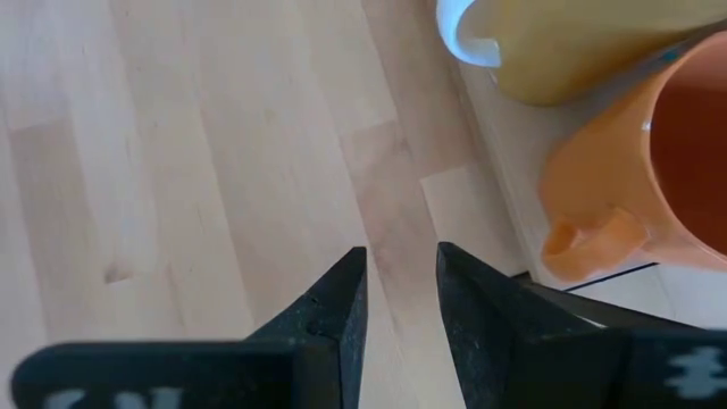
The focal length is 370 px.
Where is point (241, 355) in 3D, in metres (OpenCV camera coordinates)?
(-0.011, 0.014, 0.034)

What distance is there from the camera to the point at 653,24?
0.134m

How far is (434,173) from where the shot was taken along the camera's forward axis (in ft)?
0.868

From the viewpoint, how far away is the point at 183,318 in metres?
0.253

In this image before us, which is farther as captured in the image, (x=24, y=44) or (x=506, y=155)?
(x=24, y=44)

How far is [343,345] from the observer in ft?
0.195

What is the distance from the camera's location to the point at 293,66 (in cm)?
27.5

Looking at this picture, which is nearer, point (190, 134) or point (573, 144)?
point (573, 144)

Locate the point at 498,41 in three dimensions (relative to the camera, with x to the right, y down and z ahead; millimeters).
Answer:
(69, -84, 186)

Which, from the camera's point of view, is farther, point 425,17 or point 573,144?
point 425,17

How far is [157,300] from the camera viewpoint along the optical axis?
0.836ft

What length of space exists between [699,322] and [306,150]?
299mm

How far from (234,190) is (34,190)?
14.7cm

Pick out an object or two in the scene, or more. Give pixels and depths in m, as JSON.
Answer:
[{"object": "orange mug", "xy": [636, 170], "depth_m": 0.126}]

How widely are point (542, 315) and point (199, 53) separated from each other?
0.297 meters

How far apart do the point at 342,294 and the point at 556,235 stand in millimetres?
139

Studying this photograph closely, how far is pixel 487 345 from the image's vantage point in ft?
0.232

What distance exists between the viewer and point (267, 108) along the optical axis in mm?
272
